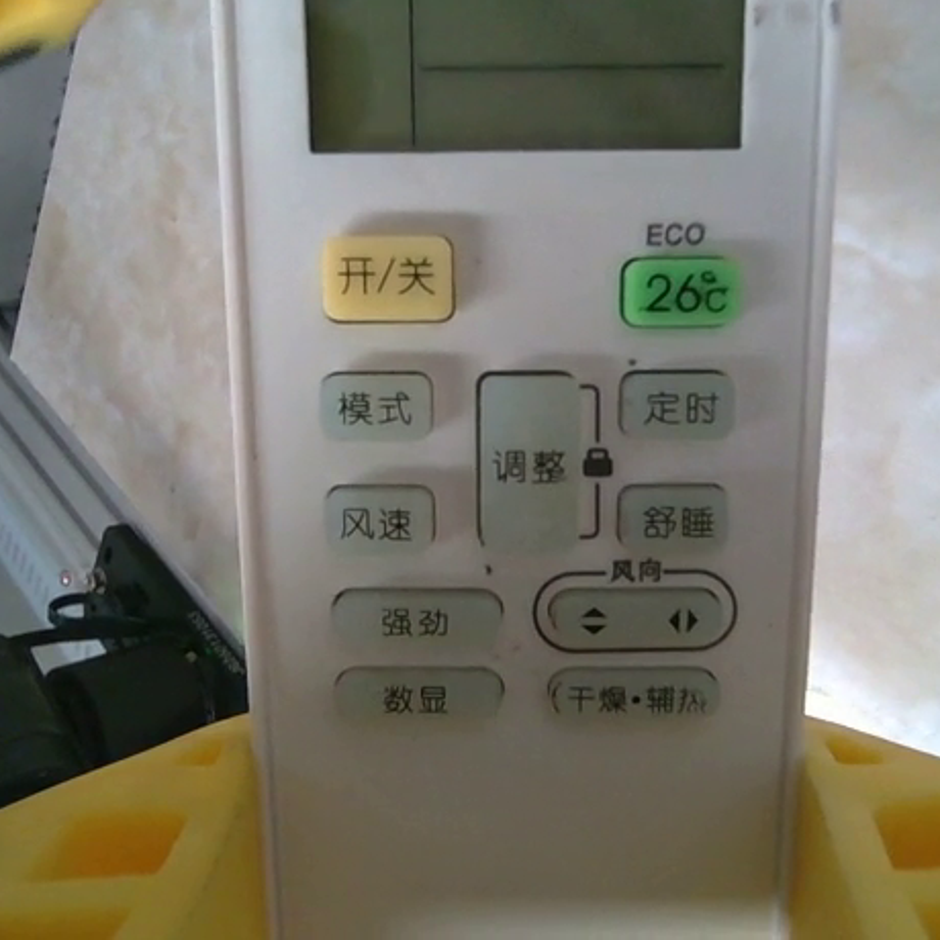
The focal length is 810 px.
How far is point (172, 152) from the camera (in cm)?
38.1
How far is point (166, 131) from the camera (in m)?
0.38
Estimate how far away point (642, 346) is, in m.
0.07
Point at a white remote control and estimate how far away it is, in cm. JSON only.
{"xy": [528, 189], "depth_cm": 6.8}
